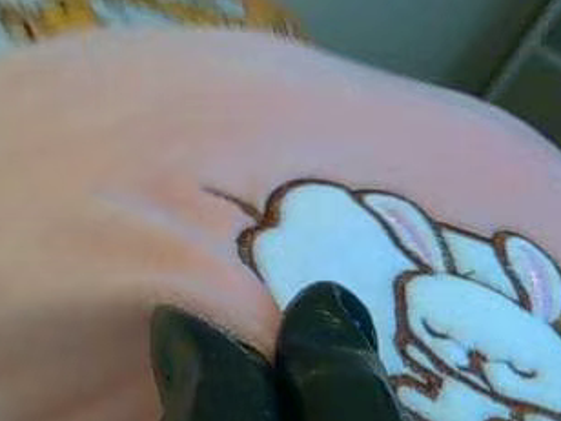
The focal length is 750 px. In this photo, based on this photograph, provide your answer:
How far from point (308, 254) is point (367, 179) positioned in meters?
0.04

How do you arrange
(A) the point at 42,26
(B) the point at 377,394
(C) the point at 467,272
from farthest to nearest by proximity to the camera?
1. (A) the point at 42,26
2. (C) the point at 467,272
3. (B) the point at 377,394

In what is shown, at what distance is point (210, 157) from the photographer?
171 mm

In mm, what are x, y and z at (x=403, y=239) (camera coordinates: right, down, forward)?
(26, 6, 159)

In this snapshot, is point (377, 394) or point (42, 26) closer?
point (377, 394)

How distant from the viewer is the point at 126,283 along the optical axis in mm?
125

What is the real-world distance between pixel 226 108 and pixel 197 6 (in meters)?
0.94

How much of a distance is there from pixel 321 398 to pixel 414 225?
9.8cm

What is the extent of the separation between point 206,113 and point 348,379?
0.417ft

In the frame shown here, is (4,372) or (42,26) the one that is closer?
(4,372)

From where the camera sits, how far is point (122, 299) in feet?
0.40

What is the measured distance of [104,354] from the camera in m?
0.12

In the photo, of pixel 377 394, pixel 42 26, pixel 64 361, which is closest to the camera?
pixel 377 394

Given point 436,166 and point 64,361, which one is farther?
point 436,166

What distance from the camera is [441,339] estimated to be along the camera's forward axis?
13.7 centimetres

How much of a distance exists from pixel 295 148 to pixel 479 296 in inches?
2.20

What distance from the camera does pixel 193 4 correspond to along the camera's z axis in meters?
1.09

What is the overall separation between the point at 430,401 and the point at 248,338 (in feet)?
0.12

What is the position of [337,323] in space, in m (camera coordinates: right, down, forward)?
(0.007, 0.014, 0.094)

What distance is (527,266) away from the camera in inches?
6.53

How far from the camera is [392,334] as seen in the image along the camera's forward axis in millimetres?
132

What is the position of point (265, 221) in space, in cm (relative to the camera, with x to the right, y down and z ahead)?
(-0.3, 0.2, 14.8)

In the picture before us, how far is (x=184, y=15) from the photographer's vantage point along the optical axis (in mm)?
1020
